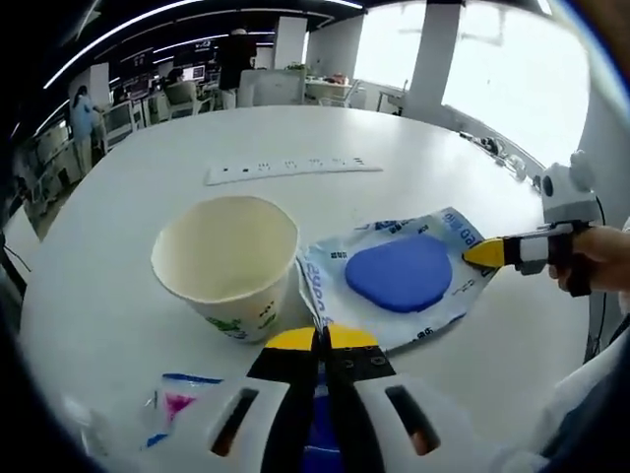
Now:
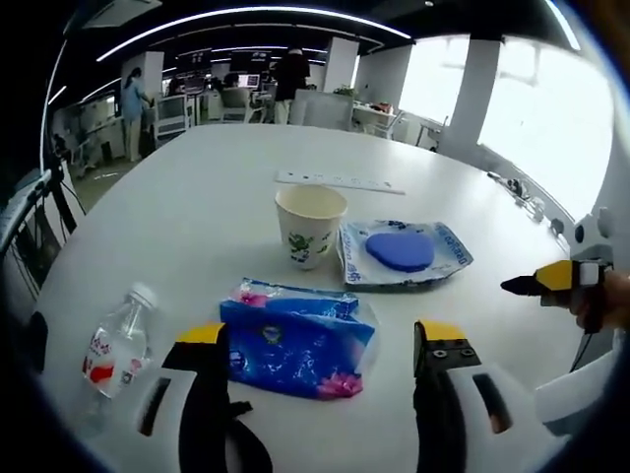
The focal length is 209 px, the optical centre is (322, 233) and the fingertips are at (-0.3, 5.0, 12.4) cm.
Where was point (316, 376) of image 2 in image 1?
out of view
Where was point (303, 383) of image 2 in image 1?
out of view
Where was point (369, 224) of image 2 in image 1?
[345, 237]
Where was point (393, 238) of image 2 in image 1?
[387, 255]
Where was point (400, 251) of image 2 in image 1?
[403, 278]
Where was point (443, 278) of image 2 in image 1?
[470, 307]
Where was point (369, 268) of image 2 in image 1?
[358, 319]
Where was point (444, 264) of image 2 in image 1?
[467, 281]
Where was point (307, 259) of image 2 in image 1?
[248, 336]
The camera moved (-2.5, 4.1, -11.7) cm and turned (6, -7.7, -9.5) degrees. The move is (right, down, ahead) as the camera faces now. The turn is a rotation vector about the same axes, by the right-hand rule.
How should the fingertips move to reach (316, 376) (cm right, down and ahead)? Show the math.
Match in image 1: out of view, so can't triangulate
Depth ≈ 13.9 cm
Right of the camera ≈ -0.5 cm
Down from the camera ≈ 11.5 cm
Offset = (right, down, depth) − fingertips = (-0.5, 11.5, 13.9) − (-0.3, 5.0, 12.4) = (-0.2, 6.5, 1.5) cm
Would the fingertips close on that exact spot? no
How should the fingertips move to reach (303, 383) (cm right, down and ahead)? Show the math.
Match in image 1: out of view, so can't triangulate
Depth ≈ 13.4 cm
Right of the camera ≈ -1.5 cm
Down from the camera ≈ 11.9 cm
Offset = (right, down, depth) − fingertips = (-1.5, 11.9, 13.4) − (-0.3, 5.0, 12.4) = (-1.2, 6.9, 1.0) cm
Would the fingertips close on that exact spot? no
